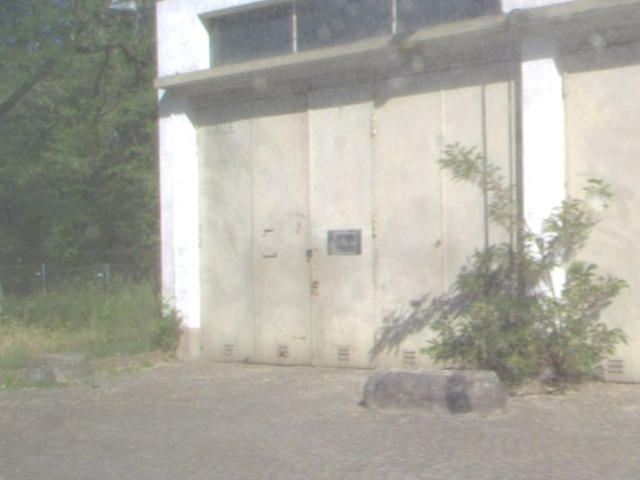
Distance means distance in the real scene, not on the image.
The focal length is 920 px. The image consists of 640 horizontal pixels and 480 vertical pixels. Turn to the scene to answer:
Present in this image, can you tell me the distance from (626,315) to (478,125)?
9.35 feet

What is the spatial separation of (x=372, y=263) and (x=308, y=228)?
1184 mm

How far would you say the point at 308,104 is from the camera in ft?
41.6

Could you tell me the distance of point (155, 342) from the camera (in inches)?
569

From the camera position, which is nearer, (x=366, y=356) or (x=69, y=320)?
(x=366, y=356)

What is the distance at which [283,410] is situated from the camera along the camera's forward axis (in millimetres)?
8906

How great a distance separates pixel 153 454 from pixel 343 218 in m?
5.50

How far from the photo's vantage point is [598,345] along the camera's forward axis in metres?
9.57

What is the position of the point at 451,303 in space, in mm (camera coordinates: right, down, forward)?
(1565, 726, 11023)

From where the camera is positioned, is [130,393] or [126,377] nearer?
[130,393]

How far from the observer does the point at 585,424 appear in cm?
740

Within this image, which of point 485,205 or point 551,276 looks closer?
point 551,276

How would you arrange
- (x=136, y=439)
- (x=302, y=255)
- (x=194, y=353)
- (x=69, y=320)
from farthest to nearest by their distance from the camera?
1. (x=69, y=320)
2. (x=194, y=353)
3. (x=302, y=255)
4. (x=136, y=439)

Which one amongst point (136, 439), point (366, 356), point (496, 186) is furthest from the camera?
point (366, 356)

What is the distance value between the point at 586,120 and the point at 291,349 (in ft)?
16.9

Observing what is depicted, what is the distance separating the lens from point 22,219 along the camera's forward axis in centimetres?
5502

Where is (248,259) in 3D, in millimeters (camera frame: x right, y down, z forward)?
(-954, 264, 13399)

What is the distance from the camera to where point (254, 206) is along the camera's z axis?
13293 mm

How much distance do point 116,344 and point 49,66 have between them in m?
6.08

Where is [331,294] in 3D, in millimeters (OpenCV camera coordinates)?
(168, 678, 12321)

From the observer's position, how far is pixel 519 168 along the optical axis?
10.4 metres

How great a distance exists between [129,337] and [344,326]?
15.5ft

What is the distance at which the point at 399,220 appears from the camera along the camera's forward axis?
11583 mm
